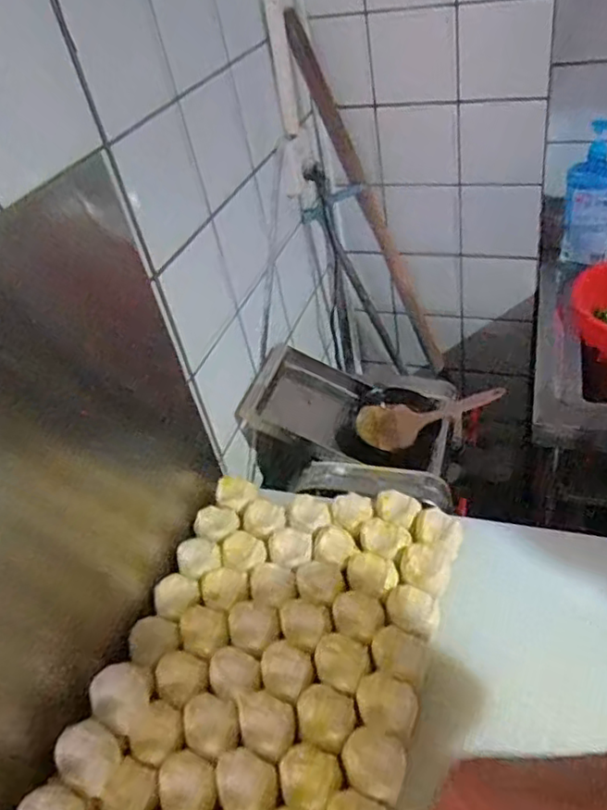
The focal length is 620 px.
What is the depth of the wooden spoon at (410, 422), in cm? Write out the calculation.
Edge pixels: (355, 418), (501, 397)
True span across the view: about 23.3 cm
Span in pixels = sqrt((501 - 355)^2 + (418 - 397)^2) = 148 px
Distance from the camera = focal length * true span / span in pixels = 620 * 23.3 / 148 = 97.6 cm
